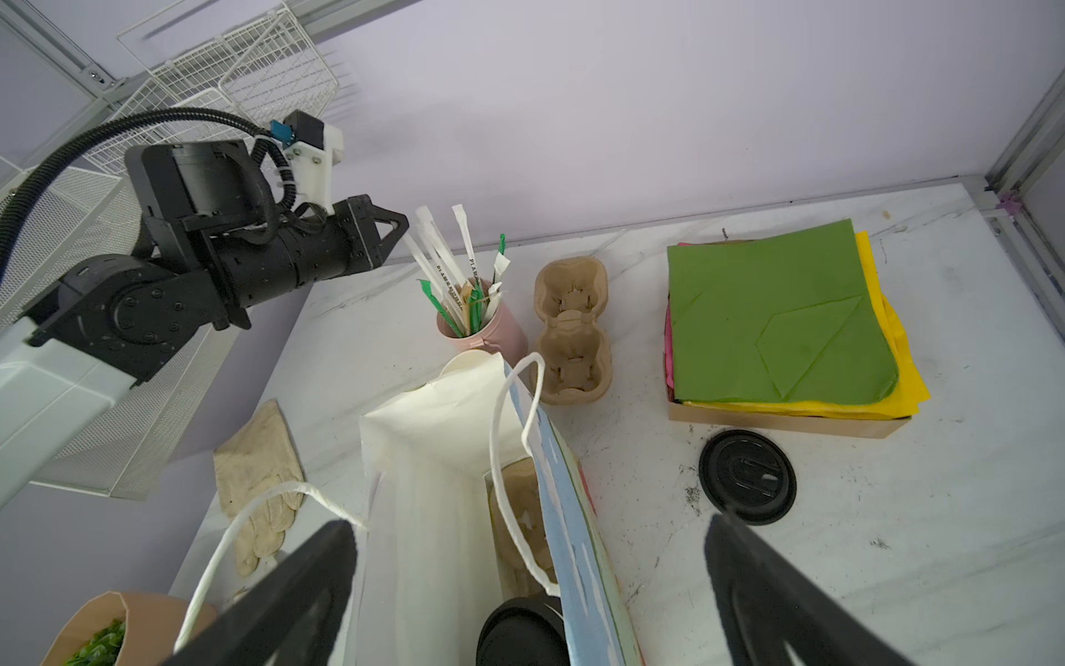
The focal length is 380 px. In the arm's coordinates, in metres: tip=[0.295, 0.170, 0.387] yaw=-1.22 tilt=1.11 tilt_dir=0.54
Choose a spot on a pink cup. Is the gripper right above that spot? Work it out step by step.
Pink cup: pixel (502, 334)
Going straight down, the gripper lands at: (652, 584)
Offset right in the picture ≈ -0.136 m
Offset up in the picture ≈ 0.261 m
Picture right, in the arm's axes = (cos(yaw), sin(yaw)) = (cos(-1.22), sin(-1.22)) = (0.344, -0.939)
Picture up, in the arm's axes = (-sin(yaw), cos(yaw)) = (0.939, 0.344)
Move = offset right × picture right + offset up × picture up = -0.136 × (0.344, -0.939) + 0.261 × (0.939, 0.344) = (0.198, 0.217) m
Goal = tip + move = (0.295, 0.170) + (0.198, 0.217) = (0.493, 0.387) m
Length of the move = √(0.198² + 0.217²) = 0.294 m
Lined up (within 0.02 m)? 0.294 ≥ 0.02, so no
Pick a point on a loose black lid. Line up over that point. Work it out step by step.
Loose black lid: pixel (748, 476)
Going straight down, the gripper lands at: (652, 584)
Offset right in the picture ≈ 0.113 m
Offset up in the picture ≈ 0.084 m
Picture right, in the arm's axes = (cos(yaw), sin(yaw)) = (cos(-1.22), sin(-1.22)) = (0.344, -0.939)
Picture up, in the arm's axes = (-sin(yaw), cos(yaw)) = (0.939, 0.344)
Move = offset right × picture right + offset up × picture up = 0.113 × (0.344, -0.939) + 0.084 × (0.939, 0.344) = (0.118, -0.077) m
Goal = tip + move = (0.295, 0.170) + (0.118, -0.077) = (0.413, 0.093) m
Length of the move = √(0.118² + (-0.077)²) = 0.141 m
Lined up already (within 0.02 m)? 0.141 ≥ 0.02, so no
